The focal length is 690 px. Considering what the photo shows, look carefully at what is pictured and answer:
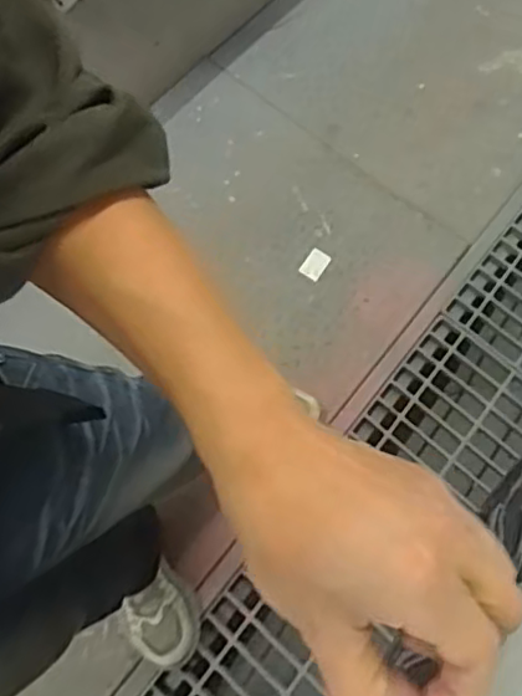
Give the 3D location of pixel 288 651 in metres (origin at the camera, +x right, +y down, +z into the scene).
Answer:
(0.065, 0.456, 1.266)

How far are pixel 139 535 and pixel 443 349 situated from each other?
584mm

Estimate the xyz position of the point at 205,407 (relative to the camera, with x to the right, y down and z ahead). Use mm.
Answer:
(-19, 19, 304)

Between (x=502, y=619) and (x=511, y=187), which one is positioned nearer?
(x=502, y=619)

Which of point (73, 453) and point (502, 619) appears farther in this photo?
point (73, 453)

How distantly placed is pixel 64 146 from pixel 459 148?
49.93 inches

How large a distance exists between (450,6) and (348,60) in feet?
0.927

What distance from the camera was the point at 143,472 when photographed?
750 mm

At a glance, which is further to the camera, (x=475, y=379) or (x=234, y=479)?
(x=475, y=379)

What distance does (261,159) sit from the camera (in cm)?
144.9

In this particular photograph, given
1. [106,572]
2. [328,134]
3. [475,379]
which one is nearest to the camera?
[106,572]

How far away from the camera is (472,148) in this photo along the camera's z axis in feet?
4.596

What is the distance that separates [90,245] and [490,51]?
1.442m

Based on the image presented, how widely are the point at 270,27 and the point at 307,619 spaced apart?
1.536 meters

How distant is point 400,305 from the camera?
4.309 feet

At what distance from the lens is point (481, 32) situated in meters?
1.465

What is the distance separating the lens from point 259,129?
4.795 feet

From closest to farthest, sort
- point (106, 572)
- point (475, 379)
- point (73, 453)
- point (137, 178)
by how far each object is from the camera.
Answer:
point (137, 178) → point (73, 453) → point (106, 572) → point (475, 379)

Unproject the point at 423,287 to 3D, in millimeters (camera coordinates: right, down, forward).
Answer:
(316, -121, 1312)

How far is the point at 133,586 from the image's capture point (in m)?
1.213

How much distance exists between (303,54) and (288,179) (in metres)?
0.351

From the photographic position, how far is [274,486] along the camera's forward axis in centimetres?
29.3

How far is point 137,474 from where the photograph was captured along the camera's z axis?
74.1 cm
